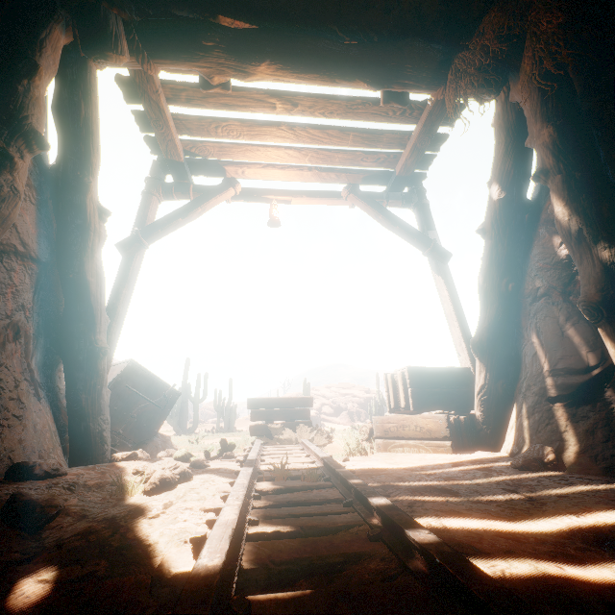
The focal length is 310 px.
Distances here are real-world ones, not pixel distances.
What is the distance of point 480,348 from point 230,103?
456 centimetres

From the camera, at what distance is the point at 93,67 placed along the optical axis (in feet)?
10.1

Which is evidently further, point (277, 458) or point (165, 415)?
point (165, 415)

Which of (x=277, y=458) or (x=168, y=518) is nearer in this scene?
(x=168, y=518)

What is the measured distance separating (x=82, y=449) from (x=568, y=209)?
5.13 metres

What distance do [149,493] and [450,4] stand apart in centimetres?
494

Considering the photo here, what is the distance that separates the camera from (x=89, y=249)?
316cm

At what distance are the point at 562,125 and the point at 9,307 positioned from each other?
4922mm

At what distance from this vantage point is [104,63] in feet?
9.64

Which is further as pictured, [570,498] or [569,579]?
[570,498]

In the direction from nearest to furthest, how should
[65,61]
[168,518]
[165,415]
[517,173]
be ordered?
[168,518] < [65,61] < [517,173] < [165,415]

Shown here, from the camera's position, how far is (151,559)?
1274mm

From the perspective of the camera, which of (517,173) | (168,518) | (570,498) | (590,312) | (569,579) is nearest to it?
(569,579)

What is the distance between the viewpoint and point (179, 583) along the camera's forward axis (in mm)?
1078

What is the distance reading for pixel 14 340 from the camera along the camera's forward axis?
257 cm

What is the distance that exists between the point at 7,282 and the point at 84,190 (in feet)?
3.68

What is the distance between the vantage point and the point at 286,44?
10.1 ft

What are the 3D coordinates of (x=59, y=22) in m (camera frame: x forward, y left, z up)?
(2.60, 2.10, 2.41)

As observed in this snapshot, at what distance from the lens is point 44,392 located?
290 centimetres

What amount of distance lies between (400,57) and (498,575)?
162 inches

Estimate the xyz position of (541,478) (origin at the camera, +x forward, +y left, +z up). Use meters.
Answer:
(2.33, -1.77, -1.29)

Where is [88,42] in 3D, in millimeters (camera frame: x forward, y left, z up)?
(2738, 1947, 2357)

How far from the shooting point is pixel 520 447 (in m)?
3.04
